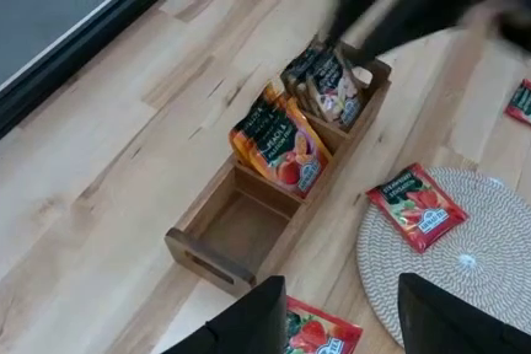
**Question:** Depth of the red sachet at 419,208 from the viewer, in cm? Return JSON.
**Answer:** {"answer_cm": 36.3}

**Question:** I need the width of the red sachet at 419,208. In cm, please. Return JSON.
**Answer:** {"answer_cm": 6.8}

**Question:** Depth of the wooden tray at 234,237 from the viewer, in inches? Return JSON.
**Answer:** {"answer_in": 13.3}

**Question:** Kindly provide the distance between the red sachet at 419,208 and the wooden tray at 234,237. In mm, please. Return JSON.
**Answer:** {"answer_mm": 168}

